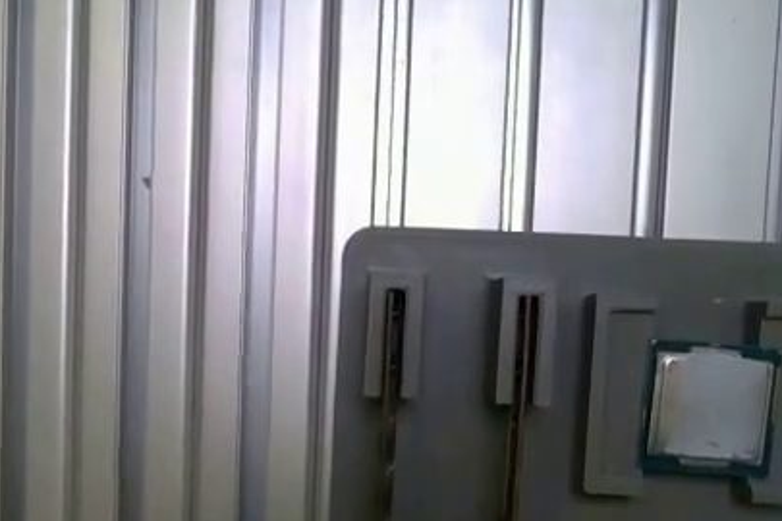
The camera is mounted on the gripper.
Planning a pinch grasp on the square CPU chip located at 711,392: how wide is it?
35 millimeters
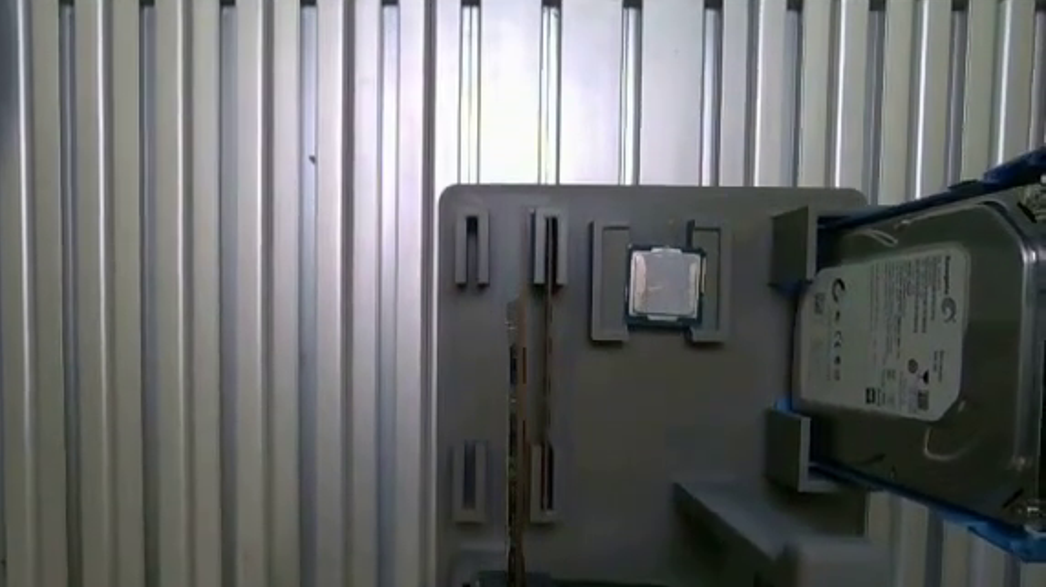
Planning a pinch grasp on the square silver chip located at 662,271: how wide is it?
33 millimeters
